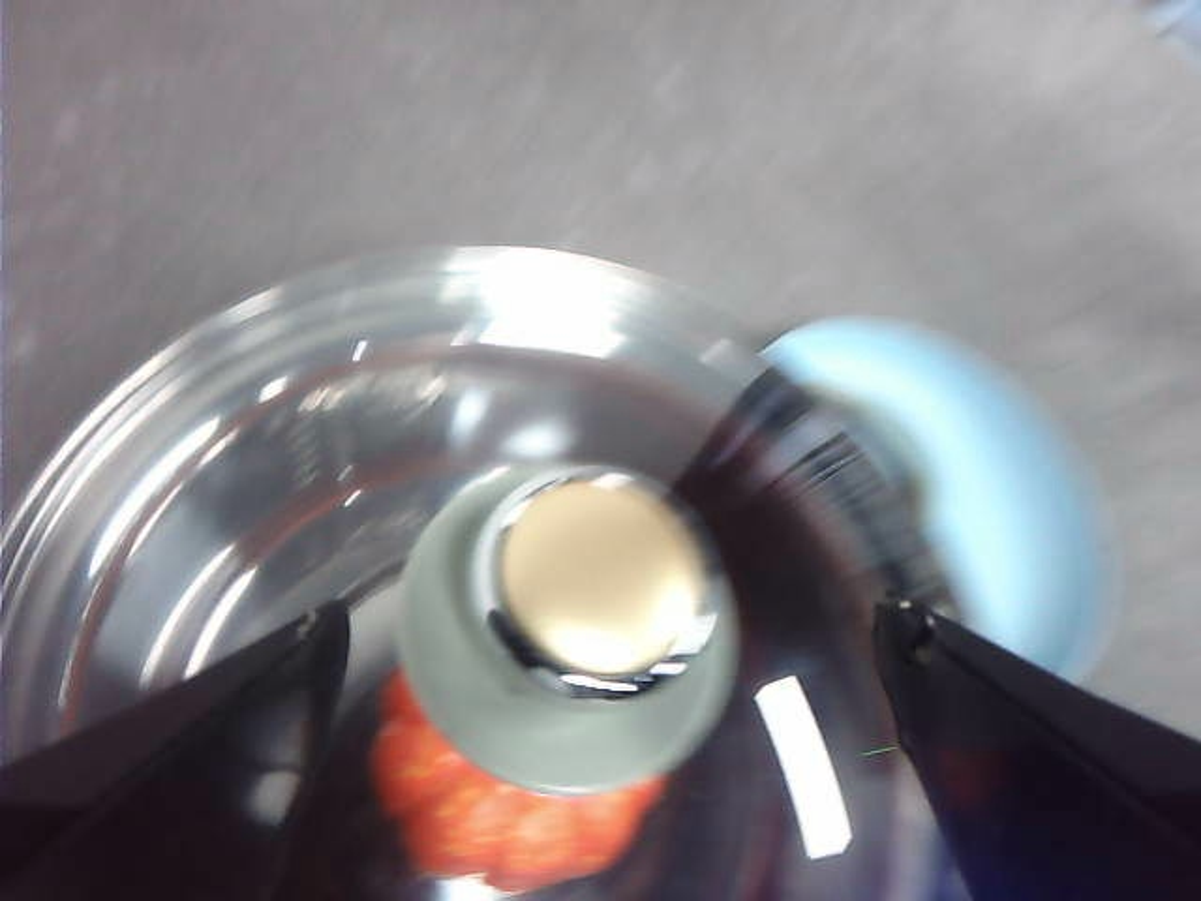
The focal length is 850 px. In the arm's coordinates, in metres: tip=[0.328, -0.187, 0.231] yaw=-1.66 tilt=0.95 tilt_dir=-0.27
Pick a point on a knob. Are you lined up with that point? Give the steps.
Knob: pixel (573, 627)
Spot straight below the gripper: (587, 664)
Offset right in the picture ~ -0.003 m
Offset up in the picture ~ 0.007 m
Picture right, in the arm's axes = (cos(yaw), sin(yaw)) = (cos(-1.66), sin(-1.66)) = (-0.089, -0.996)
Picture up, in the arm's axes = (-sin(yaw), cos(yaw)) = (0.996, -0.089)
Move = offset right * picture right + offset up * picture up = -0.003 * (-0.089, -0.996) + 0.007 * (0.996, -0.089) = (0.007, 0.002) m
Target = tip + move = (0.328, -0.187) + (0.007, 0.002) = (0.335, -0.185) m
Distance to move = sqrt(0.007**2 + 0.002**2) = 0.007 m
Lined up (within 0.02 m)? 0.007 < 0.02, so yes
